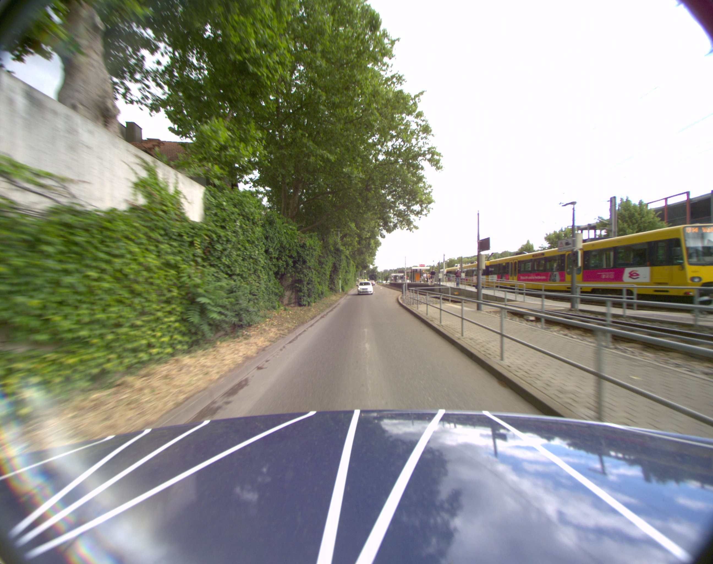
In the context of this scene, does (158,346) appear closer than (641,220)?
Yes

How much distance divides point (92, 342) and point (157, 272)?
1.45 m

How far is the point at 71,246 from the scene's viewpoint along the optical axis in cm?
291

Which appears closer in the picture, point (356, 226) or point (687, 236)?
point (687, 236)

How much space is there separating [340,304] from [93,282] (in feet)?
48.7

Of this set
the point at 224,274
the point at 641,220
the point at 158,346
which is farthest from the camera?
the point at 641,220

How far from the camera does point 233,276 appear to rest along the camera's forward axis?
6.10 metres

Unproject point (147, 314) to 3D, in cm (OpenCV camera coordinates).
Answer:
(-328, 46, 390)

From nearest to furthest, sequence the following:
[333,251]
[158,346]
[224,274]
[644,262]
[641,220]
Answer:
[158,346]
[224,274]
[644,262]
[333,251]
[641,220]

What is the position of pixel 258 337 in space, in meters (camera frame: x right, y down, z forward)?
(-2.72, 1.44, 6.86)

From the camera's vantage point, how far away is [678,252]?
10.6 meters

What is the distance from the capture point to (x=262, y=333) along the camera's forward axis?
718 cm

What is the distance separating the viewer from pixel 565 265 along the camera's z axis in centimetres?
1714

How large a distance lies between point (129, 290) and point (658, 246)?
71.6 feet

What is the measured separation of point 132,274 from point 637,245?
62.9 ft

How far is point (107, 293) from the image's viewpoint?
337 centimetres

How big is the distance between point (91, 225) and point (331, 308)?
39.7ft

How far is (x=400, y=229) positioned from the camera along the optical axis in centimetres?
1578

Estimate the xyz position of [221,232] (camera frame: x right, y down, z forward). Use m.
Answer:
(-3.04, -1.17, 5.60)

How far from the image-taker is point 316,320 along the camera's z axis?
10.4 metres

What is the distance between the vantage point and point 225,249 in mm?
5992

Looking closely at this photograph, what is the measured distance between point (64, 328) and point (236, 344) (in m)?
3.28

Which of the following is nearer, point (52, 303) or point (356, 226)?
point (52, 303)
